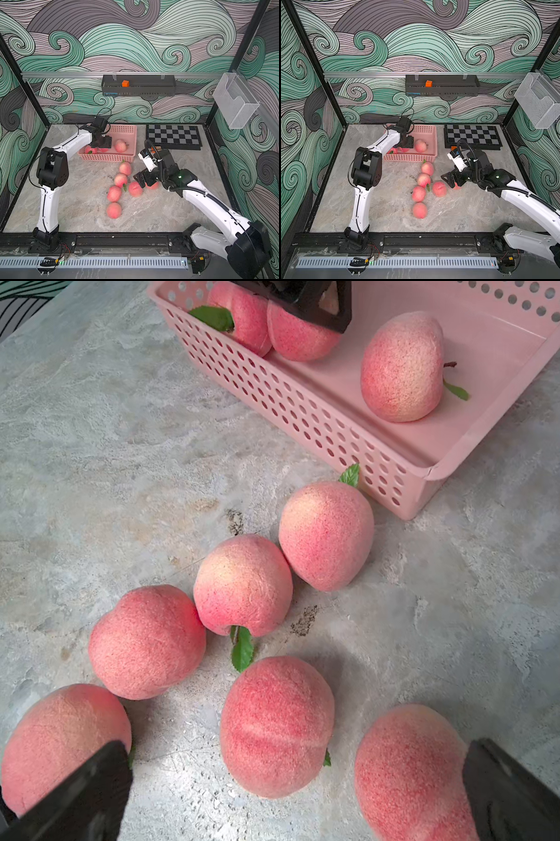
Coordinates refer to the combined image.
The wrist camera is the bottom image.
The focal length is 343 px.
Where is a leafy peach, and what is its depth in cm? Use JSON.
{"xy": [300, 331], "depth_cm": 31.1}
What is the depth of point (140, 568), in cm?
33.0
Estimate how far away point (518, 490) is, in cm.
29.3
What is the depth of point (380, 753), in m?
0.19
